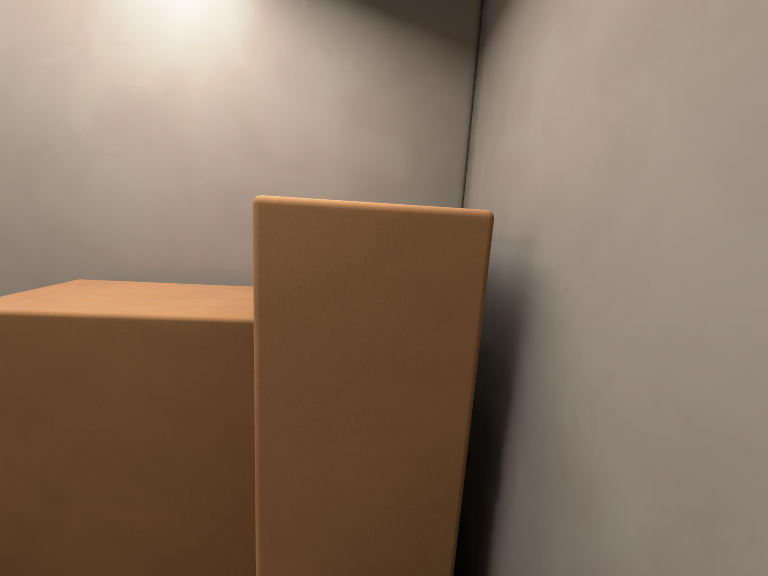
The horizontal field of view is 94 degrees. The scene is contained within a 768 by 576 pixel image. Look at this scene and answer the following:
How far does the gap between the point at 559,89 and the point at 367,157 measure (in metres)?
0.85

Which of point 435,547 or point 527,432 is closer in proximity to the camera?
point 527,432

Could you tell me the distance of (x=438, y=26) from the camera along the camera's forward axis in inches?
58.79

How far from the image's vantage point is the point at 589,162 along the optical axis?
30.51 inches

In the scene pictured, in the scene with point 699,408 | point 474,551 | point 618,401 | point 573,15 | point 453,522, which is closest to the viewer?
point 699,408

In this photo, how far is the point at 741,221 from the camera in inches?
18.34

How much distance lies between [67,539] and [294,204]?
1.31 metres

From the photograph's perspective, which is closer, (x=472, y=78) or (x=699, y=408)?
(x=699, y=408)

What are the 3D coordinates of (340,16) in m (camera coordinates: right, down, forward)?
(-0.178, -1.113, 1.457)

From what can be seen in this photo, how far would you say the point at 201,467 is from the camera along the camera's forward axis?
1126 mm

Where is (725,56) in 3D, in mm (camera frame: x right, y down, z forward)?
(476, -323, 495)

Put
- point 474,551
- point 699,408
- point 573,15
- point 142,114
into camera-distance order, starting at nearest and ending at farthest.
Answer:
point 699,408, point 573,15, point 474,551, point 142,114

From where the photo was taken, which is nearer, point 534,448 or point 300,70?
point 534,448

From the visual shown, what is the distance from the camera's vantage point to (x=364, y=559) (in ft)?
3.45

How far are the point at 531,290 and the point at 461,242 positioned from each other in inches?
10.76

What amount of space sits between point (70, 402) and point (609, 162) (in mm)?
1540

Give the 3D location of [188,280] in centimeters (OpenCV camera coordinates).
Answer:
(-88.4, -3.4, 160.7)

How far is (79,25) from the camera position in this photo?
1389 millimetres

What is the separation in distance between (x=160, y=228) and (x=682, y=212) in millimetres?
1762

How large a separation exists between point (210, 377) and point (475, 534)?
1122 millimetres

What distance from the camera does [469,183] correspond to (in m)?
1.59

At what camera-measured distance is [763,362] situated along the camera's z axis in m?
0.43

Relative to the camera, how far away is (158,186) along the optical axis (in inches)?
59.93
